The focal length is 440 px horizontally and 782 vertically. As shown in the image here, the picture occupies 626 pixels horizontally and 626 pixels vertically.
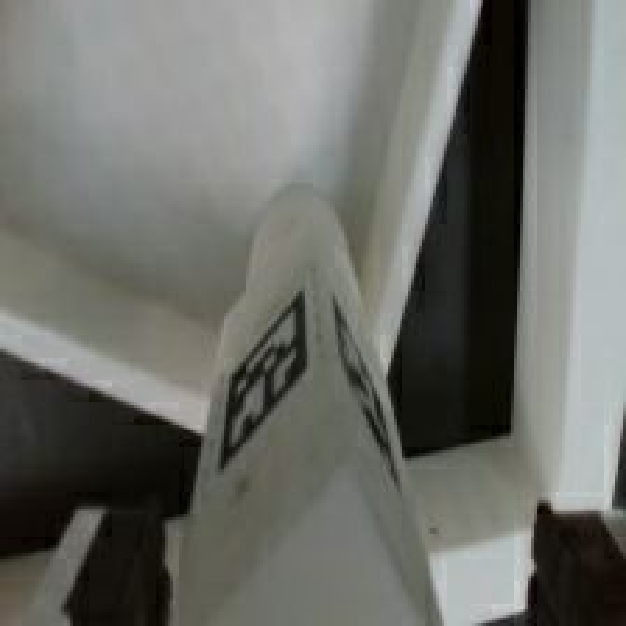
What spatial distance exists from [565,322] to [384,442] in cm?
7.6

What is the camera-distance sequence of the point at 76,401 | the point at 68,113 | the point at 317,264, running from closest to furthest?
the point at 317,264 < the point at 68,113 < the point at 76,401

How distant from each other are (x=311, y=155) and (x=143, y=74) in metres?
0.05

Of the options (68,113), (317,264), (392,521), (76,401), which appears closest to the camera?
(392,521)

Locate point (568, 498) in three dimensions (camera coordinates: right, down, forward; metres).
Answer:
(0.082, 0.035, 0.144)

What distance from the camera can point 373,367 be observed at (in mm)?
107

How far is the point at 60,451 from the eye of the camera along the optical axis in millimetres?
155

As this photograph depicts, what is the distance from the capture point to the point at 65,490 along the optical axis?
0.16 m

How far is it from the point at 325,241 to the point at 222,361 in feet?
0.10

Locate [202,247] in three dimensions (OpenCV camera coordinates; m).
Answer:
(-0.037, -0.011, 0.141)

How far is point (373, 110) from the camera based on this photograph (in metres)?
0.14

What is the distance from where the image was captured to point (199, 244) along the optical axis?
0.462ft

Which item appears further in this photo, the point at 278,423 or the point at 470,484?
the point at 470,484

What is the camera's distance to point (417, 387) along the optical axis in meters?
0.16

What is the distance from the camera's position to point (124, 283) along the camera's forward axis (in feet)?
0.47

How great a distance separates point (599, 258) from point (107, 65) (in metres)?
0.14

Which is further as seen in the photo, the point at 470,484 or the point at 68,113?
the point at 470,484

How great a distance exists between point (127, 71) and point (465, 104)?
103mm

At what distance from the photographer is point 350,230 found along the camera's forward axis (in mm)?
145

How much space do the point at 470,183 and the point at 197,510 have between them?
0.359 feet

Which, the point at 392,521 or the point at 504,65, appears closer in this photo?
the point at 392,521

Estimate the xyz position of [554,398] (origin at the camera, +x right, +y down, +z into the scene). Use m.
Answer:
(0.075, 0.016, 0.141)

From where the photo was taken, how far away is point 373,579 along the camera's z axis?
6.0 cm
